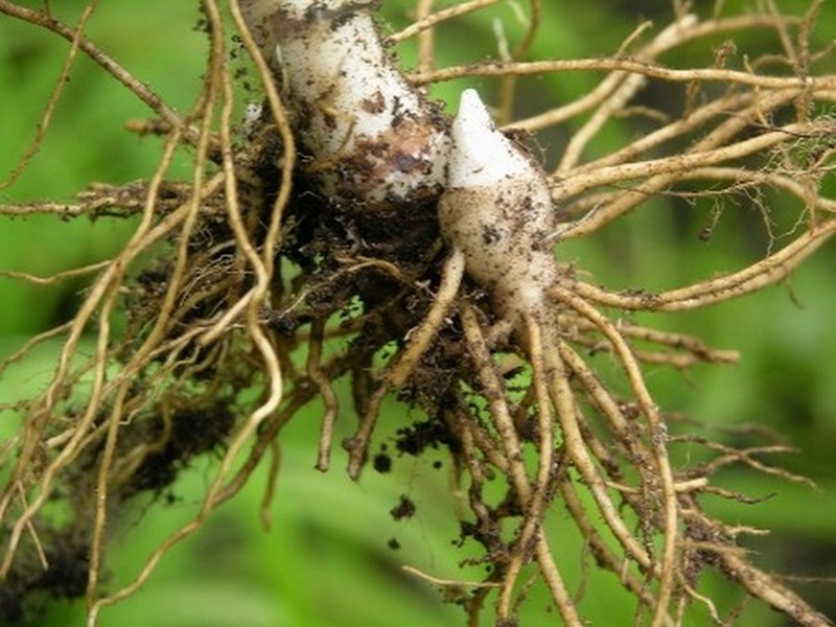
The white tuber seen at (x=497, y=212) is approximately 1.5 centimeters in width.
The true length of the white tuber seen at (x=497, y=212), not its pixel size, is 3.1 centimeters.
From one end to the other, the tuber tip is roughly 1.3 centimeters.
